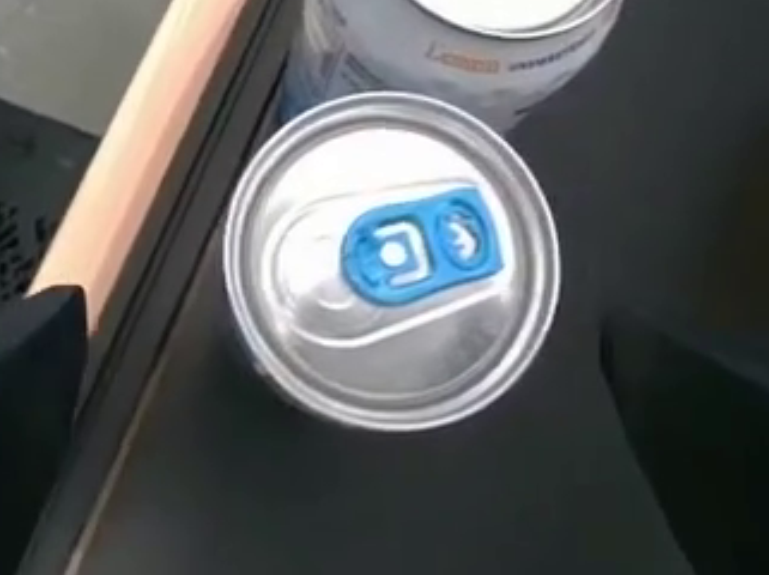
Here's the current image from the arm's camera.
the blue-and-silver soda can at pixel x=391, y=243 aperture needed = 5 cm.
